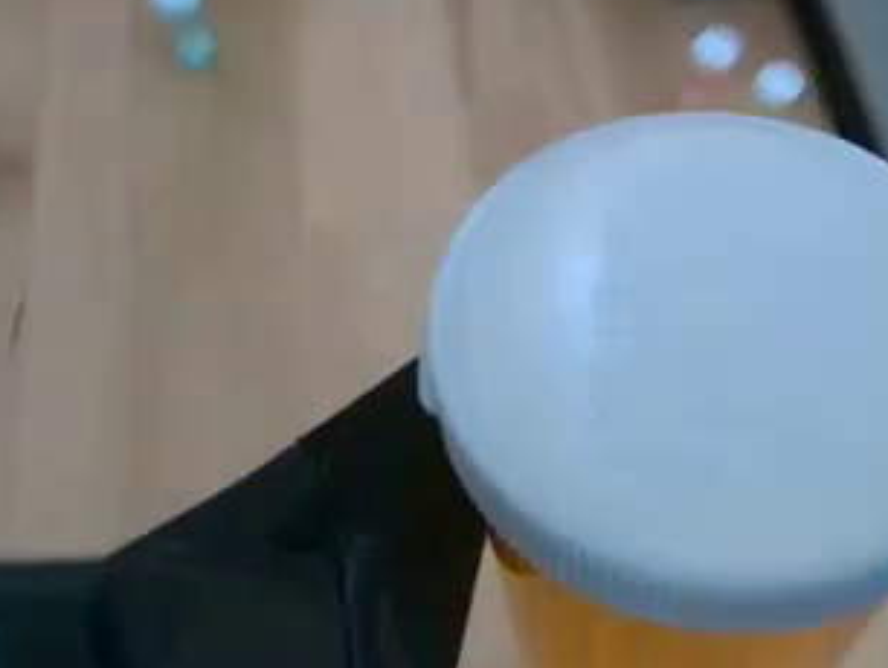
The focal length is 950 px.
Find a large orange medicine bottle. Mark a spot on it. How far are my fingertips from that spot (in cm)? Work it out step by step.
Where the fingertips would meet: pixel (678, 381), depth ≈ 10.9 cm
Large orange medicine bottle: pixel (712, 410), depth ≈ 7.5 cm
Forward = object depth - fingertip depth = 7.5 - 10.9 = -3.4 cm
Right of the fingertips ≈ -0.1 cm
Down from the fingertips ≈ -0.4 cm
Distance = sqrt(forward^2 + right^2 + down^2) = sqrt((-3.4)^2 + (-0.1)^2 + (-0.4)^2) = 3.4 cm
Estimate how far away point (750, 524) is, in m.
0.070
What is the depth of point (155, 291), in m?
0.491
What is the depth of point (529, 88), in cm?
59.2
